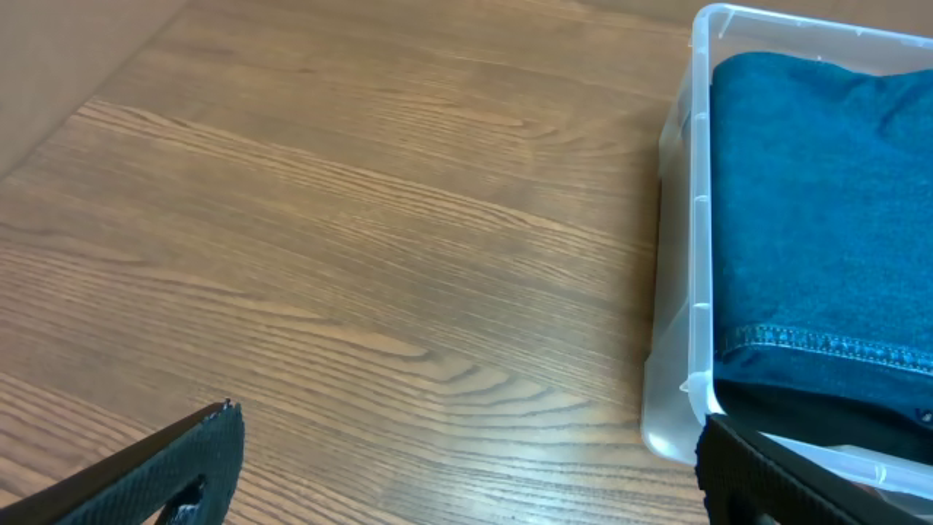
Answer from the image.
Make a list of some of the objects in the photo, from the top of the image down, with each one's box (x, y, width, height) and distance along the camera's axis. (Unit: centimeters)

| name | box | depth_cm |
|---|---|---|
| clear plastic bin | [641, 4, 292, 495] | 24.3 |
| folded blue denim garment | [710, 52, 223, 375] | 33.3 |

